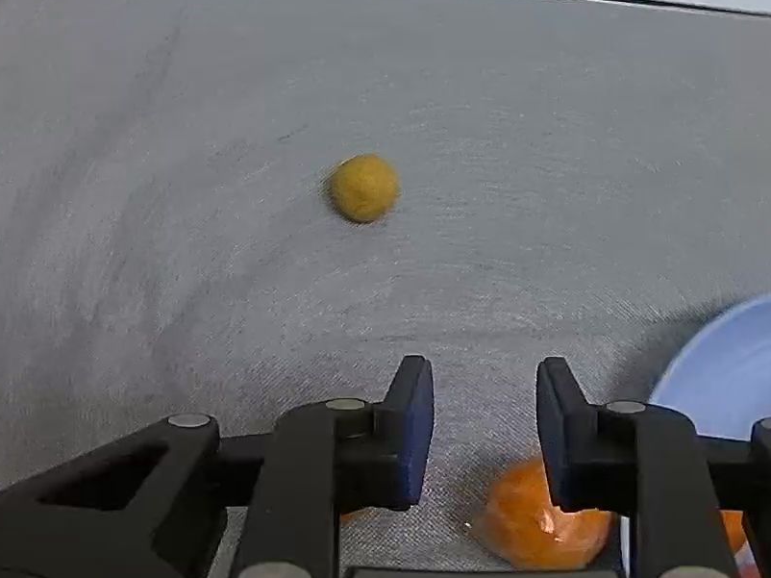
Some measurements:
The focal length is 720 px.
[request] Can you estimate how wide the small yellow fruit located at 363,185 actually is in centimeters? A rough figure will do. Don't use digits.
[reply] Three centimetres
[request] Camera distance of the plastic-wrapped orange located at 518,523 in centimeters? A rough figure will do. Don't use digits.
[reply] Twenty centimetres
